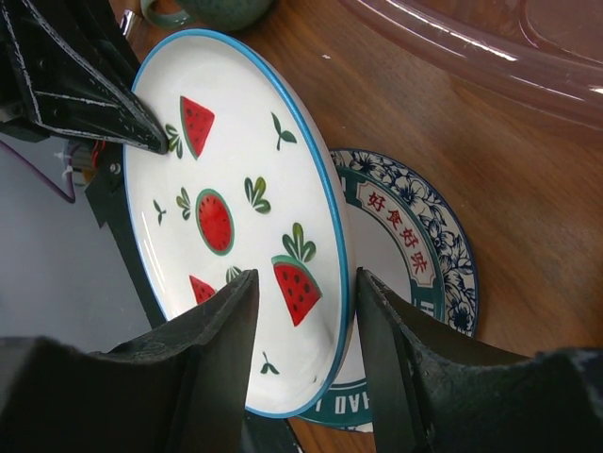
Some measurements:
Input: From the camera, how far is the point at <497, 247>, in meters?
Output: 0.251 m.
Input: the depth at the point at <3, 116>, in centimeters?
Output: 21.8 cm.
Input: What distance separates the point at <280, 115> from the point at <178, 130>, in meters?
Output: 0.093 m.
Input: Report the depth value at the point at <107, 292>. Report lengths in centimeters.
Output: 47.6 cm.
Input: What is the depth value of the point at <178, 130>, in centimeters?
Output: 21.8 cm.
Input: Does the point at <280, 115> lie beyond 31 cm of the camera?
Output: No.
